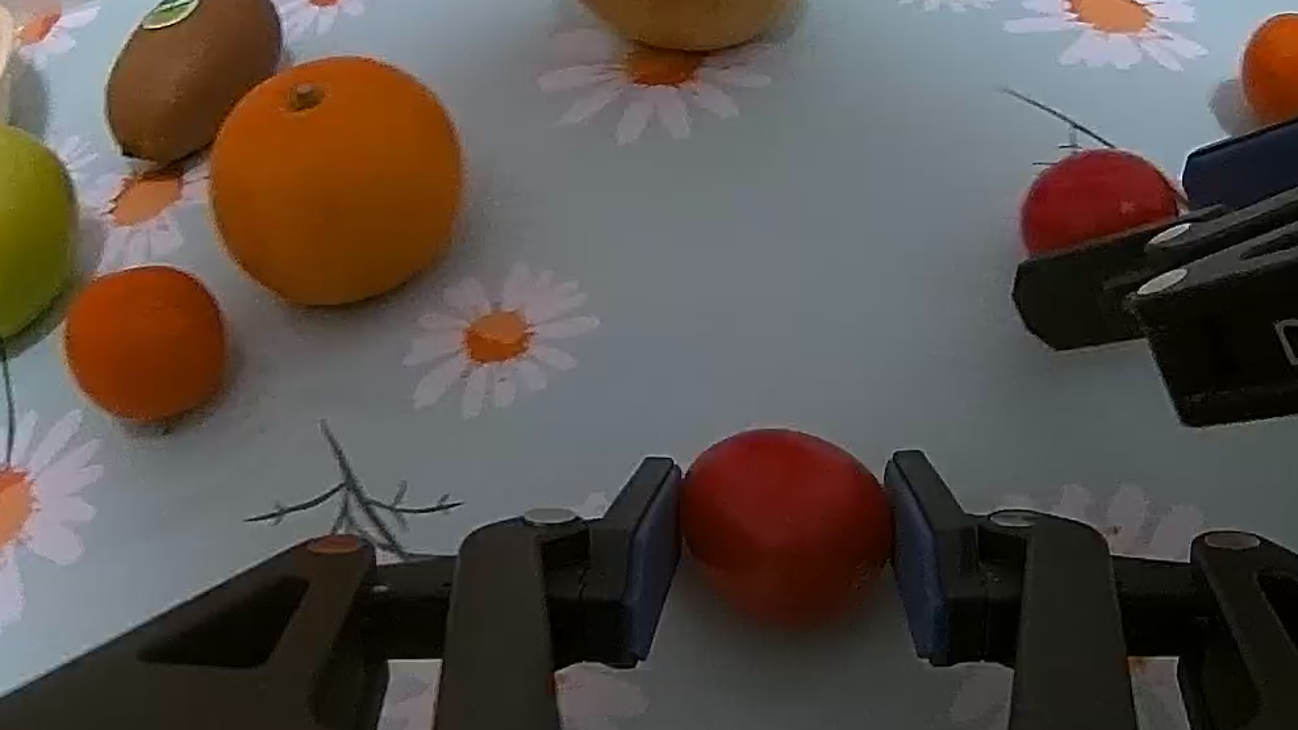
How far does the camera sit from the larger red fruit seen at (787, 526)?
(1) 254 mm (2) 134 mm
Answer:
(2) 134 mm
Judging by the image, how wide do you think the larger red fruit seen at (787, 526) is?
(1) 47 mm (2) 30 mm
Answer:
(2) 30 mm
